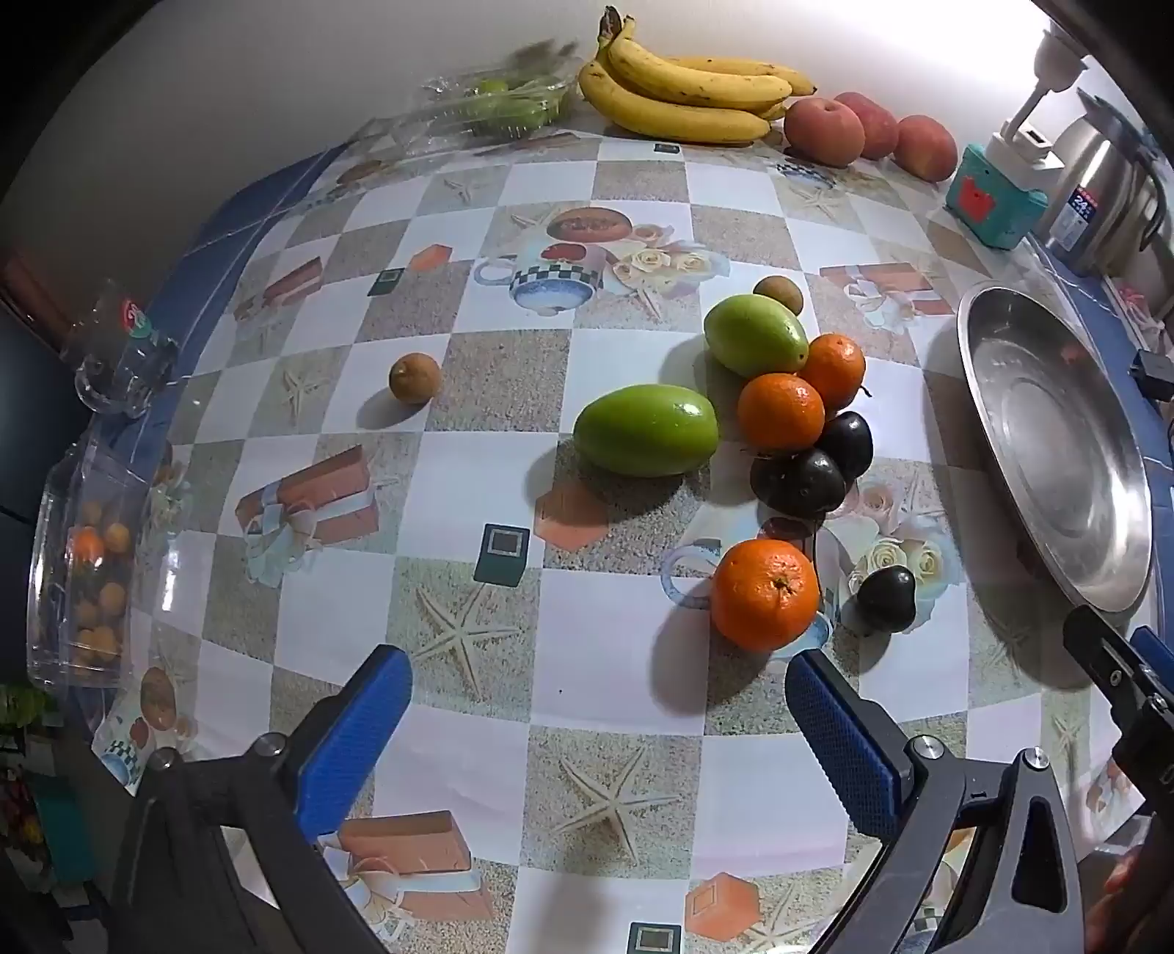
* **the green fruit at <642, 428> aperture needed:** 36 mm
* **nearer the camera, the orange at <764, 591> or the green fruit at <642, 428>:** The orange
* **the green fruit at <642, 428> longest visible dimension:** 56 mm
* **est. distance the green fruit at <642, 428> to the orange at <764, 591>:** 73 mm
